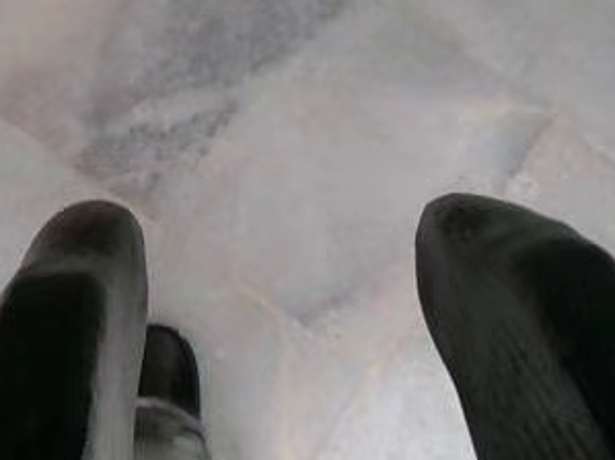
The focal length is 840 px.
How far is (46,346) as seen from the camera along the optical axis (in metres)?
0.067

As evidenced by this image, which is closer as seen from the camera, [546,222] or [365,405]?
[546,222]

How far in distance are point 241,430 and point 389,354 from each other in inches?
5.06

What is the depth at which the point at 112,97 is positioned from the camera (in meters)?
0.663

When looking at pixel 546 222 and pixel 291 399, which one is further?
pixel 291 399

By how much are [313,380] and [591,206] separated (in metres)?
0.254

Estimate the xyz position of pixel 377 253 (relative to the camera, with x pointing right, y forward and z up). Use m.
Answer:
(0.053, 0.668, -0.017)

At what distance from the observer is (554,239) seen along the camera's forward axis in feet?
0.279

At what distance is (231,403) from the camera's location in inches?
25.89

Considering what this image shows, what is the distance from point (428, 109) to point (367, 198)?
8.6cm

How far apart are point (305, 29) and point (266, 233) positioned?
168mm

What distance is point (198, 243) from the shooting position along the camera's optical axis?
66.1 cm

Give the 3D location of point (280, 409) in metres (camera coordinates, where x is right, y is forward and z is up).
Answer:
(-0.022, 0.659, -0.138)

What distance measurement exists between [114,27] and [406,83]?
242mm

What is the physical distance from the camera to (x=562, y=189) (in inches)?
26.77

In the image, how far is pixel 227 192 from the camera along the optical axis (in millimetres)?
664

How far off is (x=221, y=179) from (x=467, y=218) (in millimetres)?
577

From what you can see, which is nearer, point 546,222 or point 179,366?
point 546,222

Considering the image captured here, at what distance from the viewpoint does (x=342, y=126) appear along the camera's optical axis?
0.671 meters

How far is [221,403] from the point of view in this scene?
0.657 m

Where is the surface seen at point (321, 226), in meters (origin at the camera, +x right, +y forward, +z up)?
(0.010, 0.667, 0.004)
